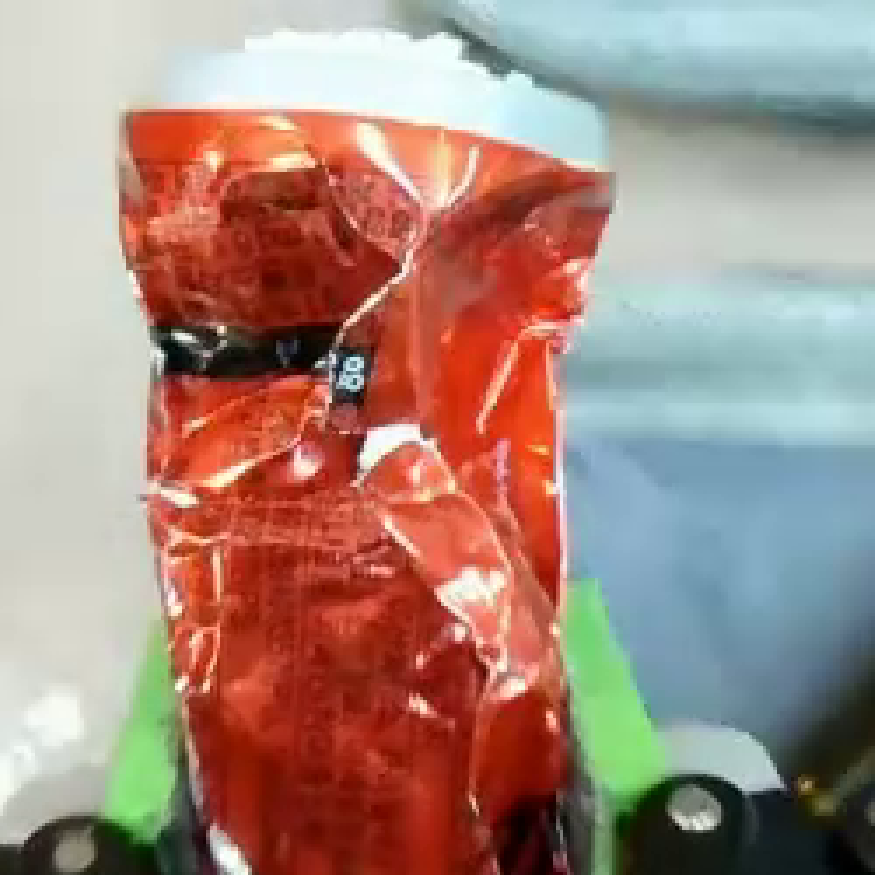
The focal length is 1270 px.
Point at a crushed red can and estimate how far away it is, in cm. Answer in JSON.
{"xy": [365, 222], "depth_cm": 10.5}
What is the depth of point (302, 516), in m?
0.111
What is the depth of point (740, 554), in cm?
32.2
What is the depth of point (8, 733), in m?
0.336
